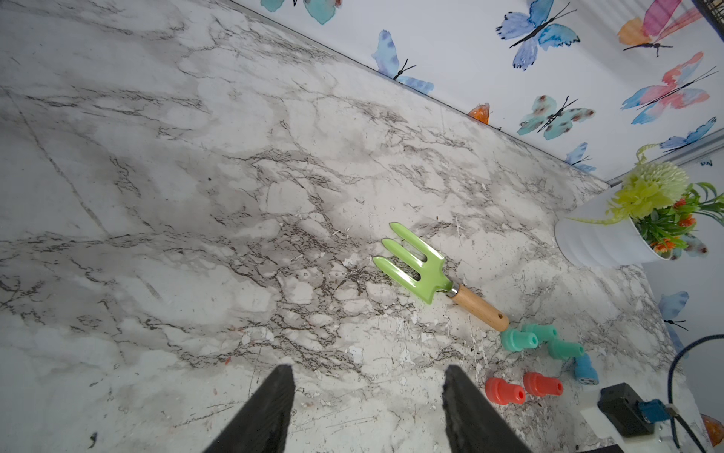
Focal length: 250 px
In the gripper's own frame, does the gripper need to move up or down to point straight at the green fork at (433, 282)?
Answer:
down
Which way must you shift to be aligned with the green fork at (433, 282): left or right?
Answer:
right
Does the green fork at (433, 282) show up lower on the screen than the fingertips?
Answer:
no
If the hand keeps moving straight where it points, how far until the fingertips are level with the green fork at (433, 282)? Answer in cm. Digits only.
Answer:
20
